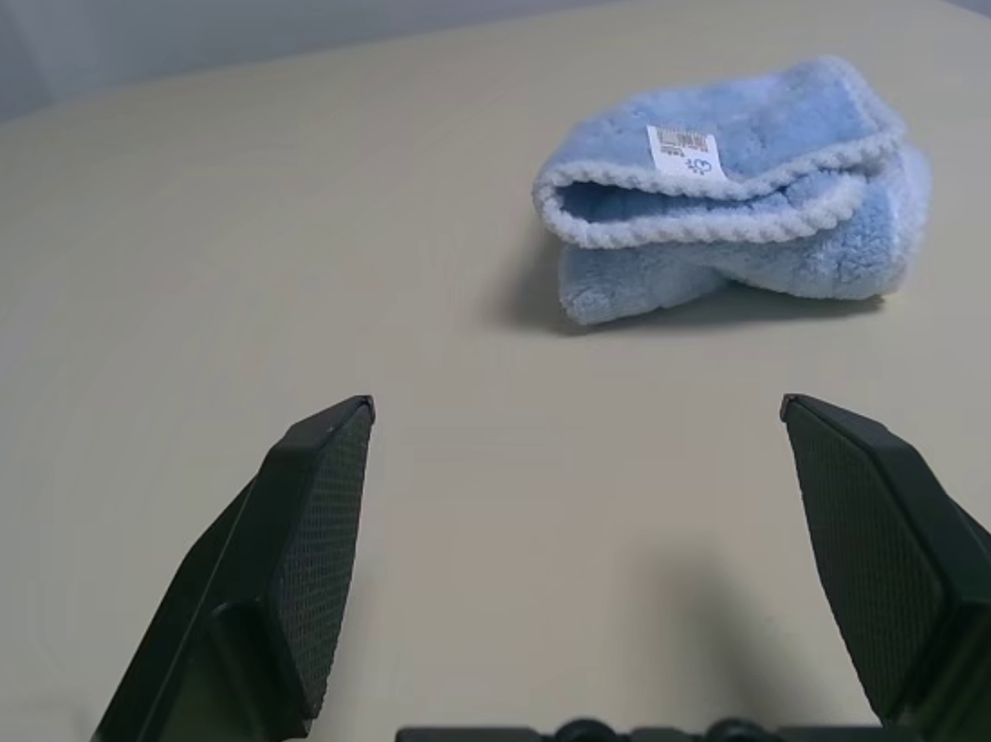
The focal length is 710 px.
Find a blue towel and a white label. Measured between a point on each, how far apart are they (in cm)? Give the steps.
Blue towel: pixel (778, 181), depth: about 19.8 cm
White label: pixel (686, 154), depth: about 21.2 cm
Offset in the image plane: about 2.5 cm
Depth offset = 21.2 - 19.8 = 1.4 cm
Straight-line distance = sqrt(offset in the image plane^2 + depth offset^2) = sqrt(2.5^2 + 1.4^2) = 2.9 cm
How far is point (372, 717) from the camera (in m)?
0.14
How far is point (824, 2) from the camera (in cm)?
55.4
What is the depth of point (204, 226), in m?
0.37
